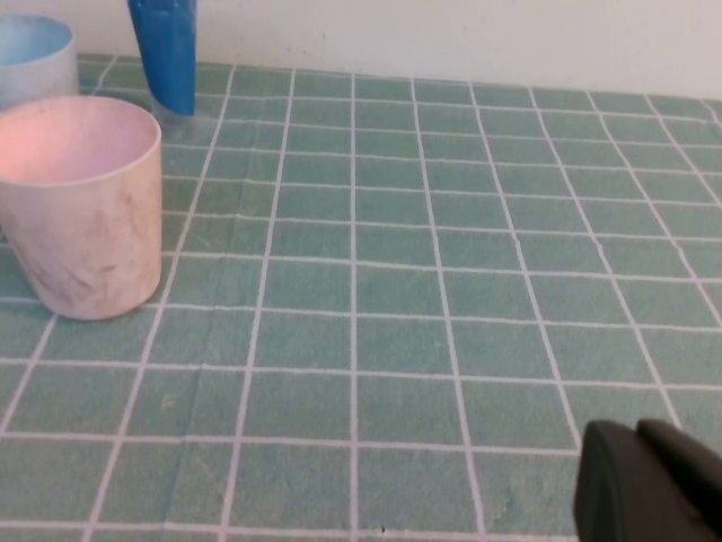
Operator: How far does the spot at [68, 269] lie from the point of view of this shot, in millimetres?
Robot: 280 millimetres
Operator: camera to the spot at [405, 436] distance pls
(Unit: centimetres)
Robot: 28.1 centimetres
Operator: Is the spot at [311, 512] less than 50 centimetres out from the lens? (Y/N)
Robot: Y
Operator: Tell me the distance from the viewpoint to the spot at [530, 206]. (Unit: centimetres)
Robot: 41.8 centimetres
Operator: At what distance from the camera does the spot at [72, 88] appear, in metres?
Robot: 0.350 metres
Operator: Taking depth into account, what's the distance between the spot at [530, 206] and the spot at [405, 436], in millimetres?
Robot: 196 millimetres
